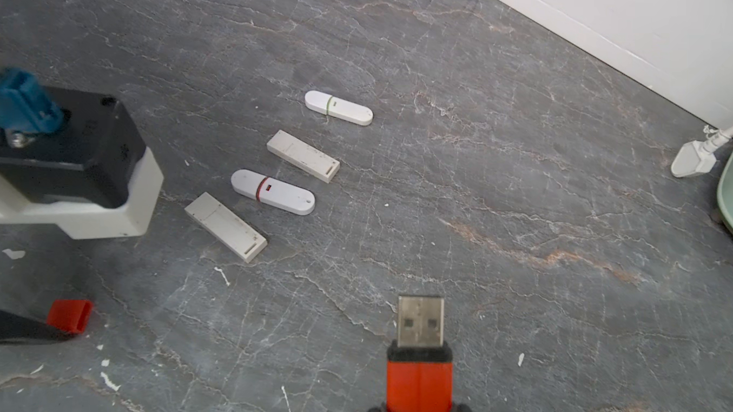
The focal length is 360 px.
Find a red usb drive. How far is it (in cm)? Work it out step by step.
Pixel: (418, 352)
Endpoints: (386, 406), (450, 408)
Size in the image = √((450 - 386)² + (408 - 406)²) = 64 px
True size ≈ 1.6 cm
Depth = focal length × true size / size in the image = 360 × 1.6 / 64 = 9.0 cm
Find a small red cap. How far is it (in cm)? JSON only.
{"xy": [68, 314], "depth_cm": 20.4}
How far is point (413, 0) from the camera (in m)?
0.439
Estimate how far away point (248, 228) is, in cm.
24.6
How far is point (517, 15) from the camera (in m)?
0.473
